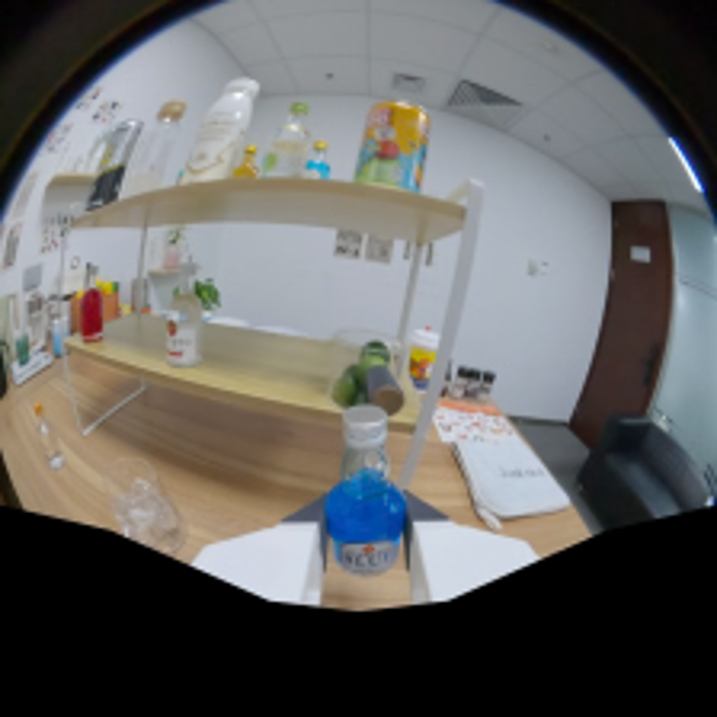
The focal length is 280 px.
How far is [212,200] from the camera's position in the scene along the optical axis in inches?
7.48

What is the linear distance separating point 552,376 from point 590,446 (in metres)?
0.886

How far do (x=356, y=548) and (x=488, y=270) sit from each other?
7.256 ft

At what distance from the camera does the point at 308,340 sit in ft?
1.276

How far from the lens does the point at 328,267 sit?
194.5cm

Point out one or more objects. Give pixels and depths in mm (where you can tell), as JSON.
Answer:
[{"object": "two-tier shelf", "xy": [273, 206]}, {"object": "clear tumbler", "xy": [148, 510]}, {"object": "wooden table", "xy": [241, 497], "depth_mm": 287}, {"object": "blue bottle", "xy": [366, 513], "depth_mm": 97}]

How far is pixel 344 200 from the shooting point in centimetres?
18.0

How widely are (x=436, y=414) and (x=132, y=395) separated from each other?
0.640m

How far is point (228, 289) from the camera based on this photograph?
200.0 centimetres

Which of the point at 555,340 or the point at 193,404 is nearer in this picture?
the point at 193,404

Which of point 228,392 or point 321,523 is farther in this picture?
point 228,392

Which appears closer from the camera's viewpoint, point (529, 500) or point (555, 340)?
point (529, 500)

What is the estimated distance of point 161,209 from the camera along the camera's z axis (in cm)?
20.7

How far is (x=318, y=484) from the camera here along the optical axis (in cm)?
34.0

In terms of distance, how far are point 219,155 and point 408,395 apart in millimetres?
298

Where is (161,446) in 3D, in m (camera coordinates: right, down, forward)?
(-0.290, 0.127, 0.322)

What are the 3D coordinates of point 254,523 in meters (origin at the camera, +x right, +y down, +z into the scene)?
(-0.115, 0.181, 0.256)

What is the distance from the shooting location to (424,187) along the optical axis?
174.0 centimetres
